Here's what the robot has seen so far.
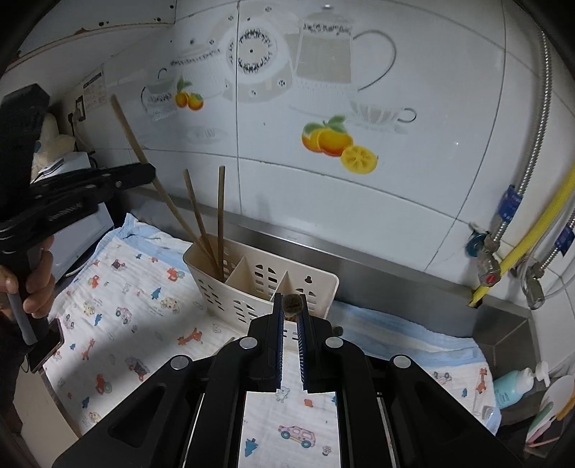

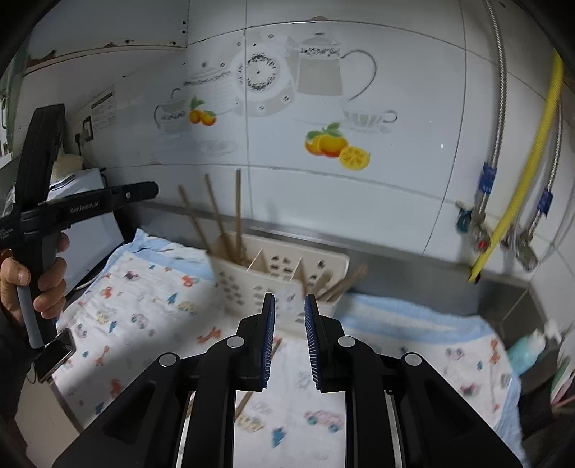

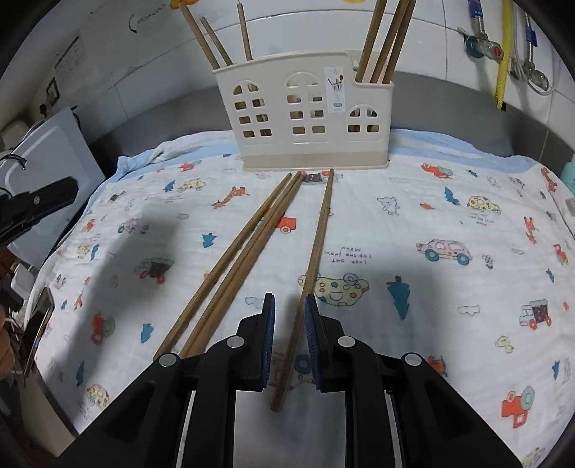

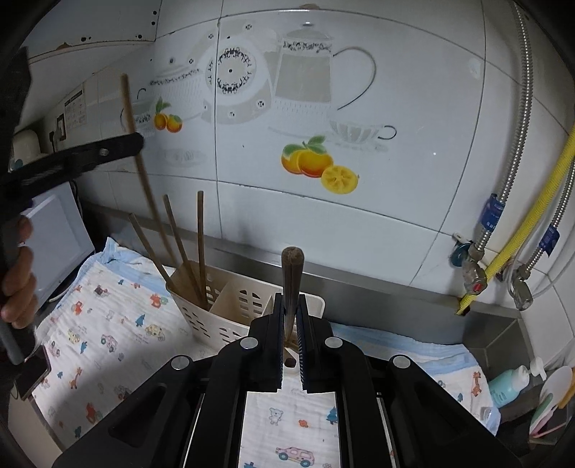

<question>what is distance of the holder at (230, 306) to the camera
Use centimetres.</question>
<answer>30.4 centimeters</answer>
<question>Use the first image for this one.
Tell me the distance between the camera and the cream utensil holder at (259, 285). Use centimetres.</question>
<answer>33.4 centimeters</answer>
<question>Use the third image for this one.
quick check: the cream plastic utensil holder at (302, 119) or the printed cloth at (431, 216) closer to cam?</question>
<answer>the printed cloth</answer>
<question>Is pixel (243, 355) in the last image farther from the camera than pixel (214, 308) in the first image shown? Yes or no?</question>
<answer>no</answer>
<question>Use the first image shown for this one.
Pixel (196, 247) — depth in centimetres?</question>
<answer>28.9 centimeters</answer>
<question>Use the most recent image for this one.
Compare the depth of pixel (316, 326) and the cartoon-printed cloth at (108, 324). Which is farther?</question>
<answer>the cartoon-printed cloth at (108, 324)</answer>
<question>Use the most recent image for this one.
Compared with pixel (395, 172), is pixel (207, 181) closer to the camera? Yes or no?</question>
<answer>no</answer>
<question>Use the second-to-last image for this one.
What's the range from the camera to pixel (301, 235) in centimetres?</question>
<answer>19.3 centimeters</answer>
